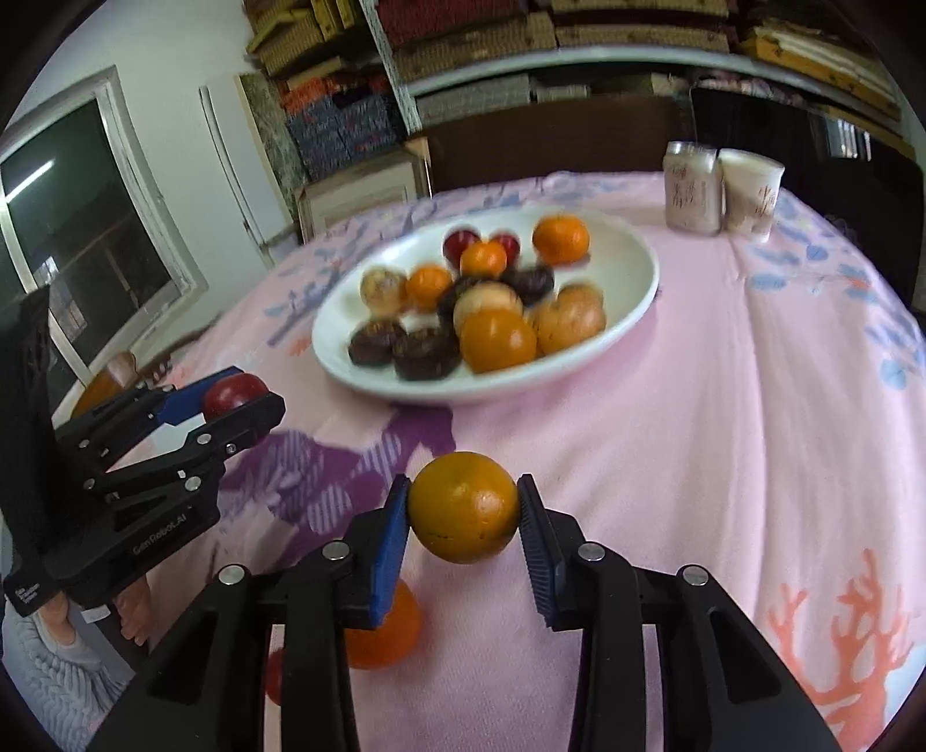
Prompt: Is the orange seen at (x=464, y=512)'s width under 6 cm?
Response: yes

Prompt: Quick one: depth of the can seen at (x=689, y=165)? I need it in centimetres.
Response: 23.5 cm

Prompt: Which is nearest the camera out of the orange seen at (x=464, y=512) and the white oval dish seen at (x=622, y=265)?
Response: the orange

